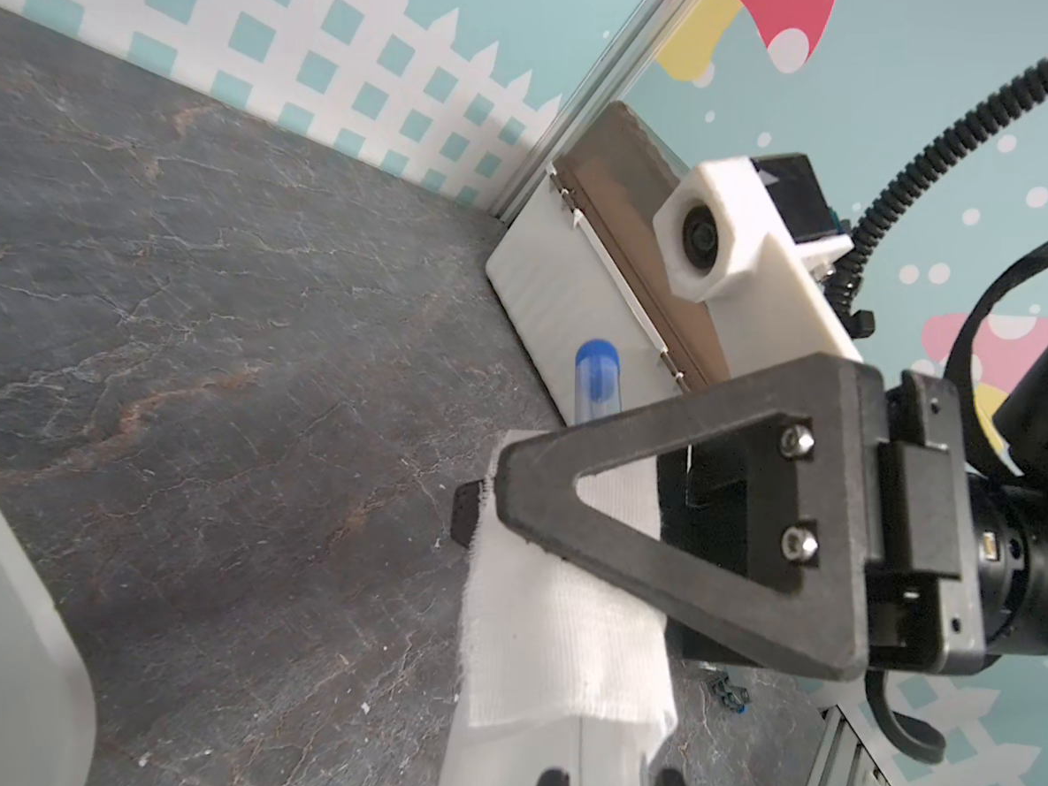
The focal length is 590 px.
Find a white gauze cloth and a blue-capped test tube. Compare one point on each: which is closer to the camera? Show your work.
White gauze cloth: at (563, 644), depth ≈ 10.8 cm
Blue-capped test tube: at (599, 357), depth ≈ 15.4 cm
Comparison: 10.8 < 15.4
Closer to the camera: white gauze cloth
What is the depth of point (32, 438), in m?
0.245
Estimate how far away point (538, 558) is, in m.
0.116
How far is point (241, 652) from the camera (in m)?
0.256
